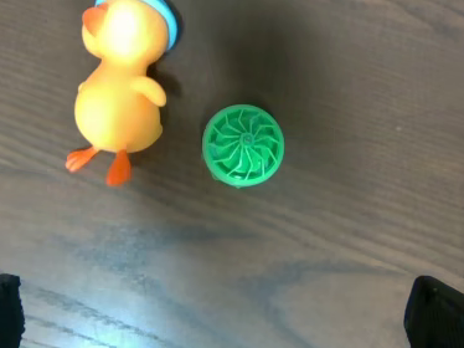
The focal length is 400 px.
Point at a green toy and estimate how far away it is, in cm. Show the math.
Pixel: (243, 136)
Edges: (243, 105), (243, 187)
Size in the image = 187 - 105 = 82 px
Real size: about 5.2 cm
Distance = focal length * real size / size in the image = 400 * 5.2 / 82 = 25.4 cm
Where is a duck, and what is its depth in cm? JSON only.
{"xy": [129, 27], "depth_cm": 23.6}
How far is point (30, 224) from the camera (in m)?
0.257
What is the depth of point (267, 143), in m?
0.250
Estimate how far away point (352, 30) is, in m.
0.300
